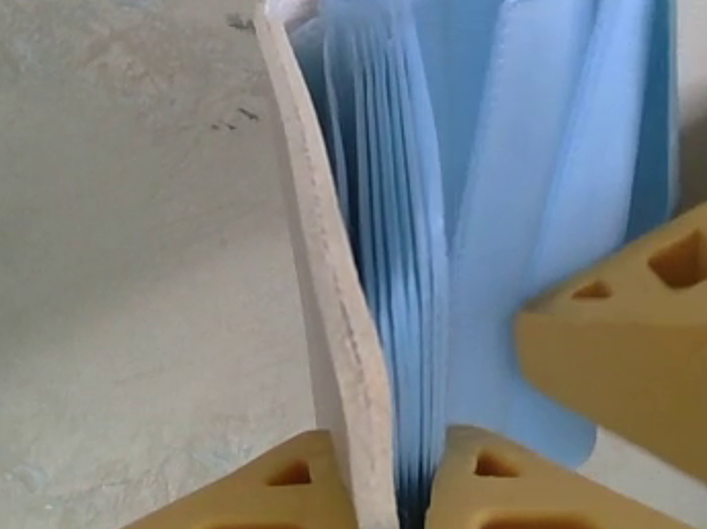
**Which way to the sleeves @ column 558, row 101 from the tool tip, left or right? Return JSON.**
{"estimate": "right"}

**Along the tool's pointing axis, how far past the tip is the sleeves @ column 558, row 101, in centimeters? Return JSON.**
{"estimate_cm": 2.9}

